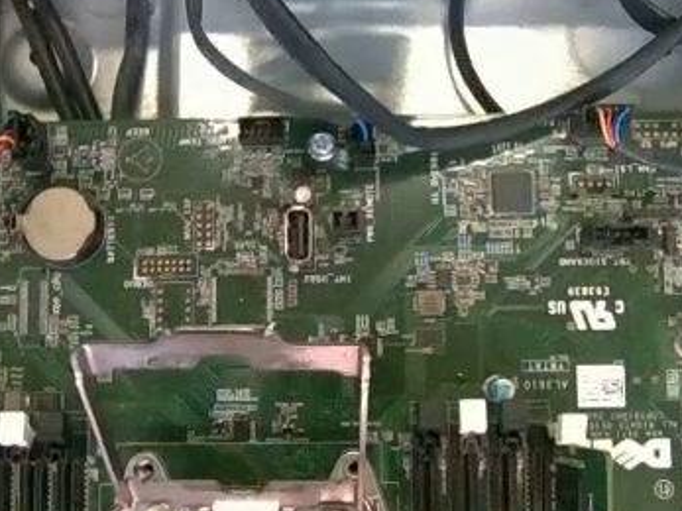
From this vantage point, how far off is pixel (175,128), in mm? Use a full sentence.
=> From where the picture was taken, pixel (175,128) is about 219 mm away.
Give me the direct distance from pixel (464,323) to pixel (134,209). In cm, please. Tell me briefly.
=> The distance of pixel (464,323) from pixel (134,209) is about 9.5 cm.
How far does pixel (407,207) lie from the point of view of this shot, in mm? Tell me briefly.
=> From the lens, pixel (407,207) is about 215 mm away.
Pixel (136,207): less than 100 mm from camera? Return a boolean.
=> False
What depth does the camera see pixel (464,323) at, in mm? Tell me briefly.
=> Looking through the camera, pixel (464,323) is about 210 mm away.
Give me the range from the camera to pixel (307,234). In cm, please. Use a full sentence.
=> From the viewpoint of this photo, pixel (307,234) is 20.3 cm away.
